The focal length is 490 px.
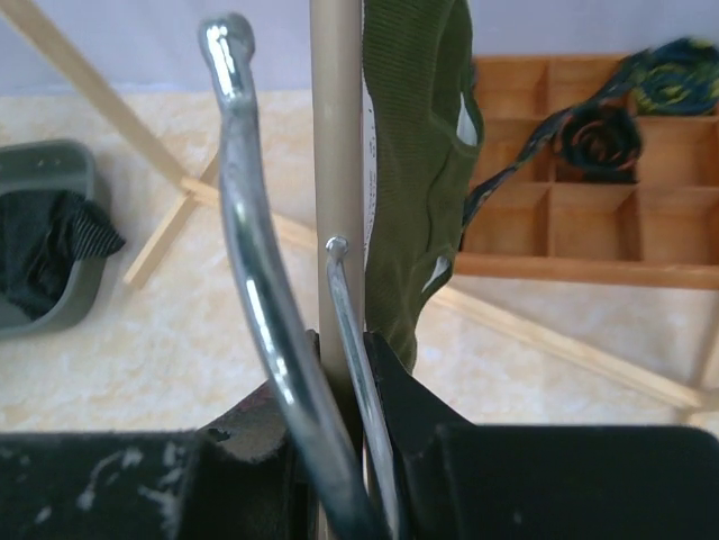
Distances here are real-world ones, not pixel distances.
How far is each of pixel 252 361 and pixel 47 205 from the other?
346 millimetres

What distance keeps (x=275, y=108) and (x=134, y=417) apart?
0.423 meters

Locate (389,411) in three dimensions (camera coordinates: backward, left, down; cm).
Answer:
(-8.5, -0.5, 2.5)

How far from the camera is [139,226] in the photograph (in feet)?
2.045

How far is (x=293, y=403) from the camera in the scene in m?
0.072

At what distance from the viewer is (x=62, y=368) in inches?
22.38

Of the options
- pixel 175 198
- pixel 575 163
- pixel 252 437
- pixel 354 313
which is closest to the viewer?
pixel 252 437

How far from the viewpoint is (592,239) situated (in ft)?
1.698

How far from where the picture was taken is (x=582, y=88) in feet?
1.843

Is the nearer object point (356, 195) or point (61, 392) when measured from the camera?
point (356, 195)

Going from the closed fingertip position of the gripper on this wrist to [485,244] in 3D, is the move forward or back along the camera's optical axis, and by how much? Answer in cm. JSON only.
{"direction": "forward", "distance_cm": 38.3}

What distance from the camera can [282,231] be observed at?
585mm

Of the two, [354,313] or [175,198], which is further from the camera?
[175,198]

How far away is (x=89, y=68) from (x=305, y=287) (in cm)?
29.4

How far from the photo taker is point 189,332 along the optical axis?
22.03 inches

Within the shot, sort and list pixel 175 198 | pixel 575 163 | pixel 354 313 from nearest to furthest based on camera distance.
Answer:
pixel 354 313 → pixel 575 163 → pixel 175 198

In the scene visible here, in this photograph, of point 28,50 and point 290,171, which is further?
point 28,50

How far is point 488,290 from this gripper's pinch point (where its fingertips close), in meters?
0.398

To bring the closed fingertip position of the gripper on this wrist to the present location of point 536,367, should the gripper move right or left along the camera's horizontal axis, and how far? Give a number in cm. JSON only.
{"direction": "right", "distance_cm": 18.1}

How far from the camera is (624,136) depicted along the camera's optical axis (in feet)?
1.612

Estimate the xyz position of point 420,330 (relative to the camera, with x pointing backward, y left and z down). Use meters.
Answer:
(-0.518, -0.065, 0.064)

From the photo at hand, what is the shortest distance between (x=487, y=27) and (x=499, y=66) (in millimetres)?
49

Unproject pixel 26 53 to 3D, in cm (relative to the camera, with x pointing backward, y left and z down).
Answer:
(-67.2, 46.3, -30.1)

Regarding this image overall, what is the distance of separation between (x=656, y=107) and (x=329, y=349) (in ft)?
1.800

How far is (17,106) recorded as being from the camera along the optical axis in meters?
0.741

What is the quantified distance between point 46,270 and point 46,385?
13.6 cm

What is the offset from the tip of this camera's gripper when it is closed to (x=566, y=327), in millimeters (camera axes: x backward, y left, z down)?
(-346, -216, 38)
